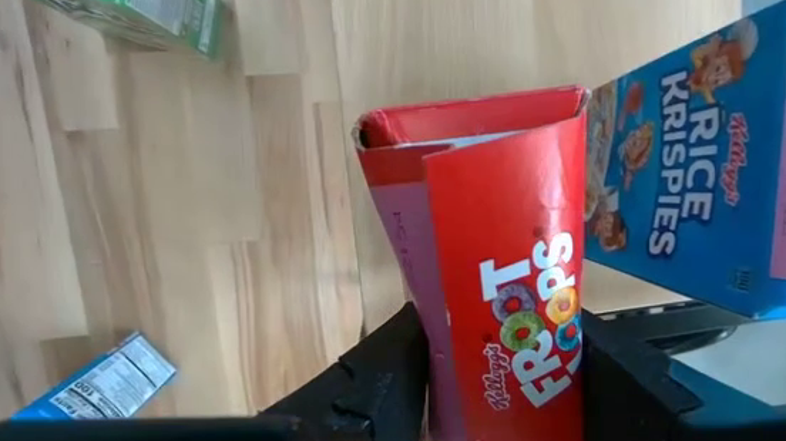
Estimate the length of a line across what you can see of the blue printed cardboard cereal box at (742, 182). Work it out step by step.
Real size ≈ 7.1 cm
Endpoints: (742, 20), (742, 313)
Size in pixels = 313 - 20 = 293 px
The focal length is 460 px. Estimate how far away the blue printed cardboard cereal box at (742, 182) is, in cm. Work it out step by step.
Distance from the camera = focal length × real size / size in pixels = 460 × 7.1 / 293 = 11.1 cm
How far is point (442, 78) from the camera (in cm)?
20.4
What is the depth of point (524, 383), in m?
0.078
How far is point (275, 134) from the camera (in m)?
0.335
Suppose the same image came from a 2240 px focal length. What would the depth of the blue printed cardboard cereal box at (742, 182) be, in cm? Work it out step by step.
Distance from the camera = focal length × real size / size in pixels = 2240 × 7.1 / 293 = 54.3 cm
